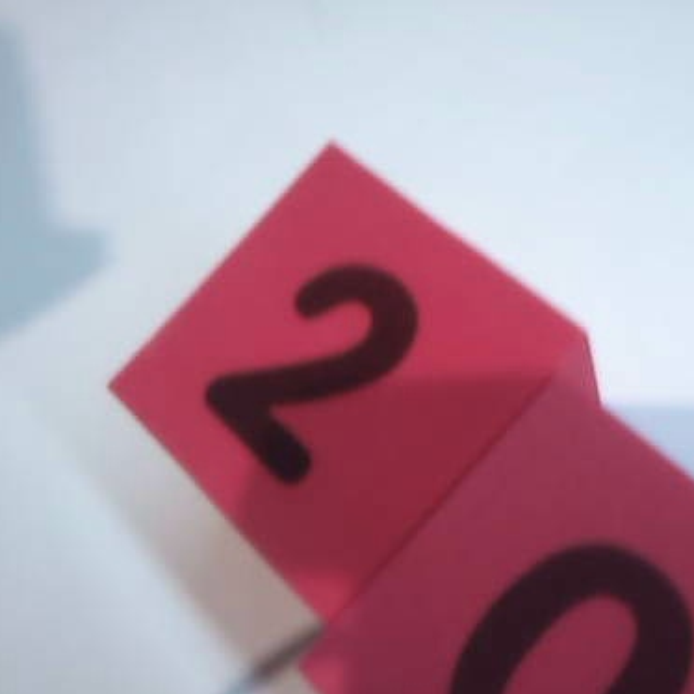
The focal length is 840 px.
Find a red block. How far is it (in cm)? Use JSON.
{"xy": [351, 360], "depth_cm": 11.3}
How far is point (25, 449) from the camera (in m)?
0.185
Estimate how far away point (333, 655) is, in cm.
10.3
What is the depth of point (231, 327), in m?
0.120
